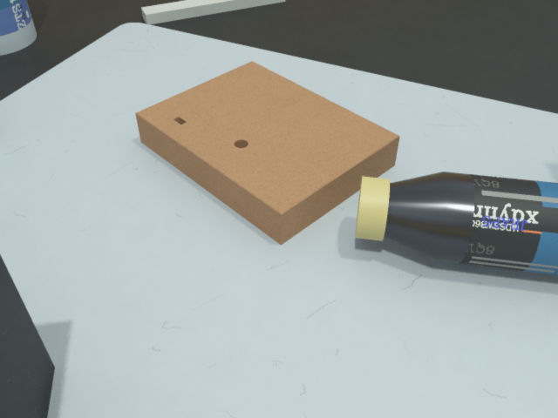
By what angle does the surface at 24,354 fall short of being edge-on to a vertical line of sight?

0°.

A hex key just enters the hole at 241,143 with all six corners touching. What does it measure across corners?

0.008 m.

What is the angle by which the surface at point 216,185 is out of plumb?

0°.

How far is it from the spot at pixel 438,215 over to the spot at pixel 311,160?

0.079 m.

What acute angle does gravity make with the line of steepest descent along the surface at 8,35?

1°.

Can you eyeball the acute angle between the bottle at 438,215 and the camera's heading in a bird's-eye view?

81°.

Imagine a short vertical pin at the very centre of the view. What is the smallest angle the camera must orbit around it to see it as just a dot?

48°.

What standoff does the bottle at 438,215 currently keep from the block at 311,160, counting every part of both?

0.014 m.

